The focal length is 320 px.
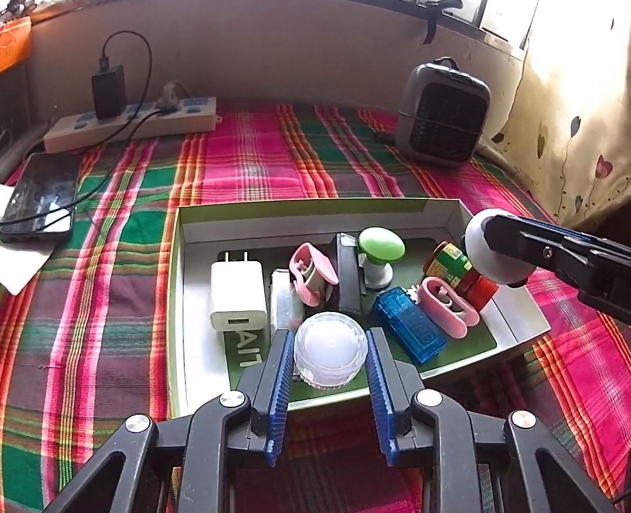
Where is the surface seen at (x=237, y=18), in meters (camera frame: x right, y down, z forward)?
(-0.123, -0.364, 0.374)

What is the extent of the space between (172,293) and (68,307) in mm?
97

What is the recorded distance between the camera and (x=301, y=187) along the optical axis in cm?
30.6

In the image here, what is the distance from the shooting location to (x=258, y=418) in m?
0.074

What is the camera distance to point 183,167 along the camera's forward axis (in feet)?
0.988

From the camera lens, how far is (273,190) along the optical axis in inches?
11.61

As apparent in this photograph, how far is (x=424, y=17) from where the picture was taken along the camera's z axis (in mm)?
406

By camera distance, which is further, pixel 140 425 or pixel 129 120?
pixel 129 120

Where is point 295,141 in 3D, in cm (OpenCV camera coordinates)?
(-2.6, -14.5, 38.3)

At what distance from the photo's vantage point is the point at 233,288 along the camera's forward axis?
7.19 inches

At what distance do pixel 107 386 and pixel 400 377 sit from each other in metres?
0.161

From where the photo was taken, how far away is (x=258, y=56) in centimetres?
42.6

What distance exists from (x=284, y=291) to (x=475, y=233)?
4.69 inches

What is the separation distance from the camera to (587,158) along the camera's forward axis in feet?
1.382

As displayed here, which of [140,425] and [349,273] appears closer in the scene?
[140,425]

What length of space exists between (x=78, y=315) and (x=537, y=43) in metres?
0.756

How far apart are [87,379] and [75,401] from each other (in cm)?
1.7

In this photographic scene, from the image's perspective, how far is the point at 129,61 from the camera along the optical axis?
1.221 ft

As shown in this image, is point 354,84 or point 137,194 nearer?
point 137,194

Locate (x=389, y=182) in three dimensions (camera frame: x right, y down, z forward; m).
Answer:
(0.082, -0.082, 0.337)

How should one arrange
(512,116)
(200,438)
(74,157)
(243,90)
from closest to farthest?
(200,438) < (74,157) < (243,90) < (512,116)

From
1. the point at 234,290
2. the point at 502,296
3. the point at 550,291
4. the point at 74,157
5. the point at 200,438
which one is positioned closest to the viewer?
the point at 200,438

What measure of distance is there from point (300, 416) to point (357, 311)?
6.9 centimetres
